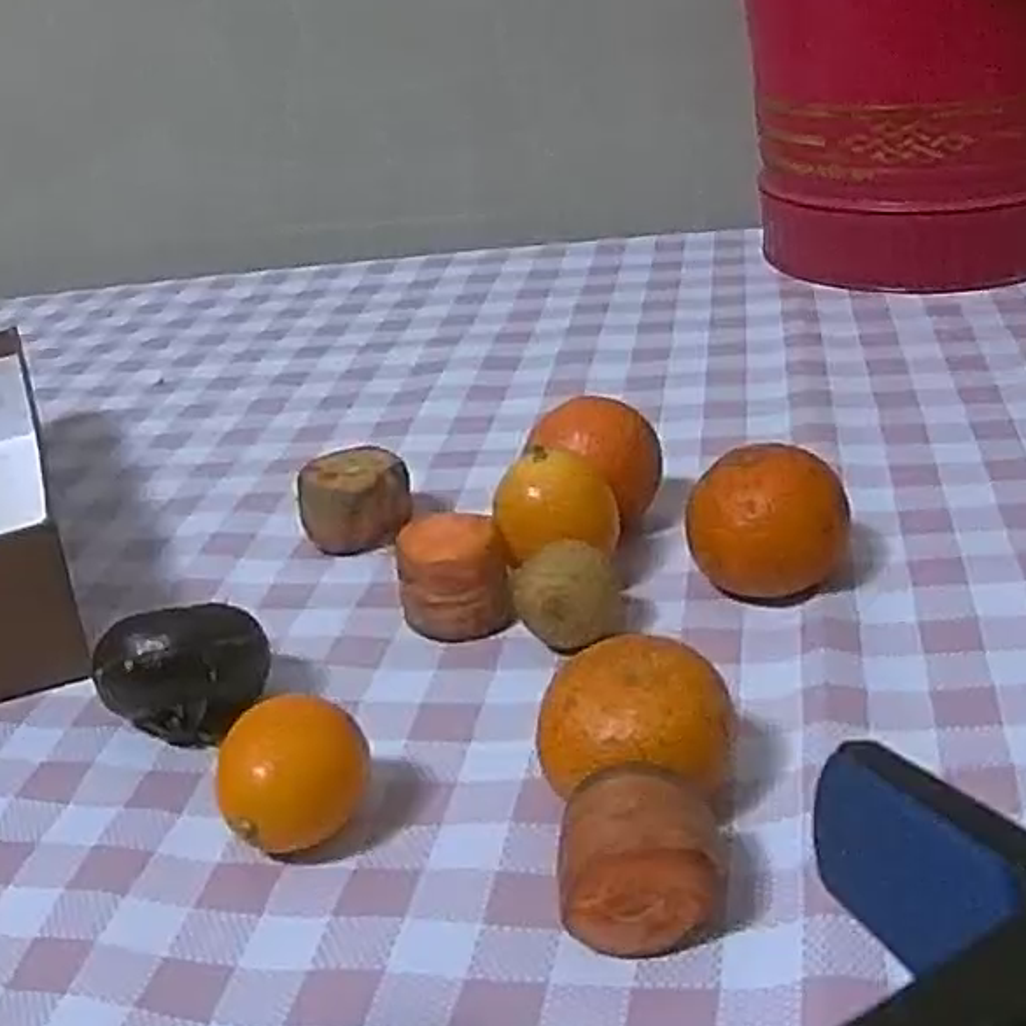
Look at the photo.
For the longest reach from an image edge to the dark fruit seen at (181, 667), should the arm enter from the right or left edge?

right

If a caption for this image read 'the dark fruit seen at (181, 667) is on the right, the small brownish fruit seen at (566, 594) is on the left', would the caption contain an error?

yes

